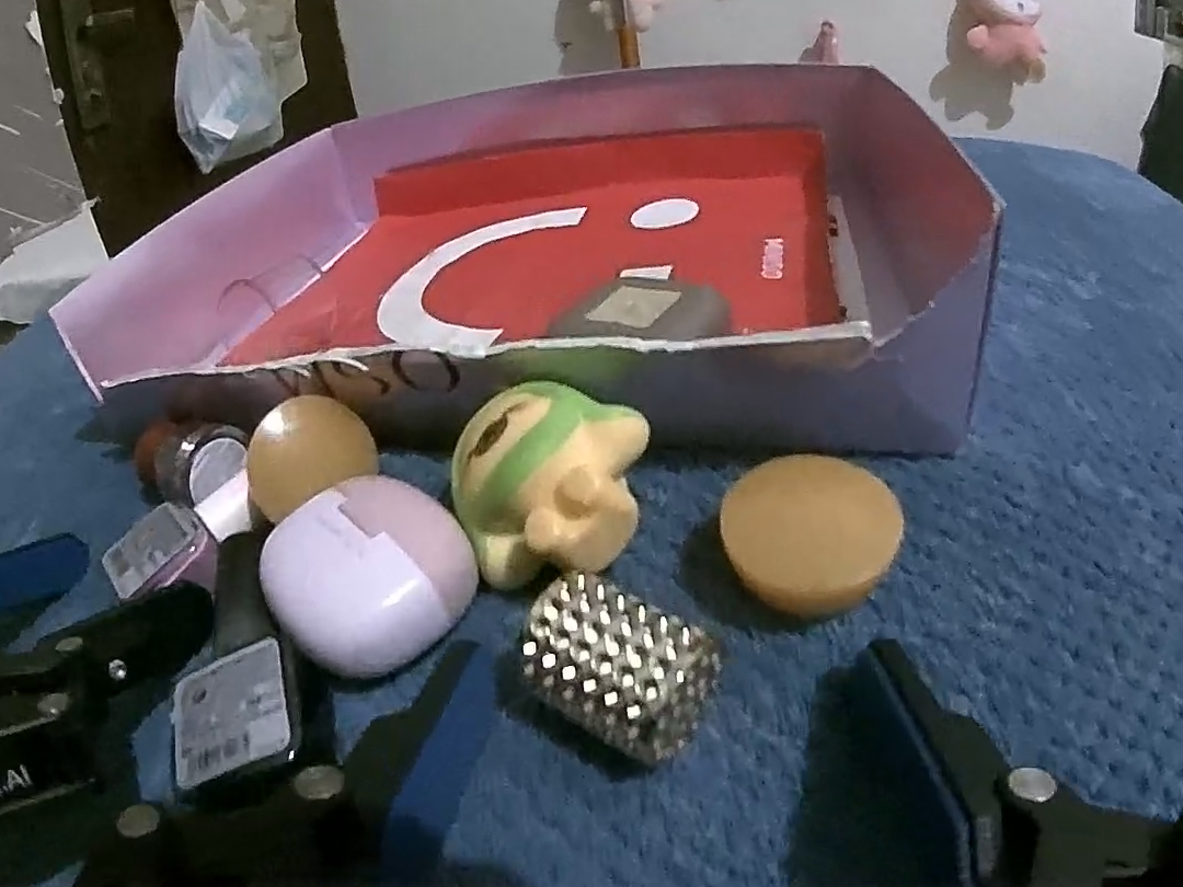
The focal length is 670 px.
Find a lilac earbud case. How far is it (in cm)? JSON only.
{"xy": [368, 568], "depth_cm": 12.5}
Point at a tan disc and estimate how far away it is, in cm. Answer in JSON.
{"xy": [812, 530], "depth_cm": 13.2}
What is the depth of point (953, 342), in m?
0.141
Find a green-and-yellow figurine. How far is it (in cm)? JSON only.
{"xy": [549, 486], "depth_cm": 13.2}
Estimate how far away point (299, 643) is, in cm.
12.1
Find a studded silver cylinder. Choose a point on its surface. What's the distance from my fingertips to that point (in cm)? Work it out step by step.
Where the fingertips would meet: pixel (675, 664), depth ≈ 12.9 cm
Studded silver cylinder: pixel (620, 667), depth ≈ 10.6 cm
Ahead = object depth − fingertip depth = 10.6 − 12.9 = -2.3 cm
Right of the fingertips ≈ -0.9 cm
Down from the fingertips ≈ -0.6 cm
Total distance = √(ahead² + right² + down²) = √((-2.3)² + (-0.9)² + (-0.6)²) = 2.5 cm
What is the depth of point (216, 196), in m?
0.255
